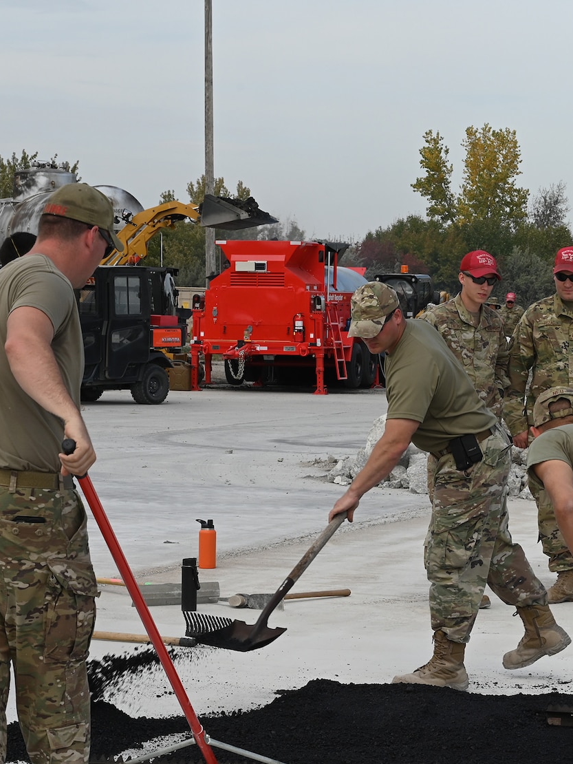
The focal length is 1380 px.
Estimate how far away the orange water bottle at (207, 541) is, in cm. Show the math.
Edges: (206, 519), (207, 569)
True size ≈ 32.1 cm
Size in pixels = √((207 − 206)² + (569 − 519)²) = 50 px
Depth = focal length × true size / size in pixels = 1380 × 32.1 / 50 = 886.0 cm
